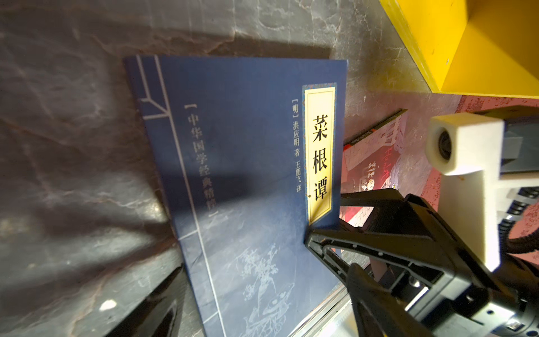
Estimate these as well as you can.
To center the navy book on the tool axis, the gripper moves 1.0 cm to the left and 6.4 cm up.
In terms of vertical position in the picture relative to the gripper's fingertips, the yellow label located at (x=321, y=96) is further up.
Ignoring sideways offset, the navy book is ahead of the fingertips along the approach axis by 3.3 cm.
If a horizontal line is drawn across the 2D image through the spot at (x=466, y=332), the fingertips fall above it.
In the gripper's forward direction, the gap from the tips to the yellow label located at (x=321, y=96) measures 6.9 cm.
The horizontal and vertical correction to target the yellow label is 3.7 cm to the right and 7.1 cm up.
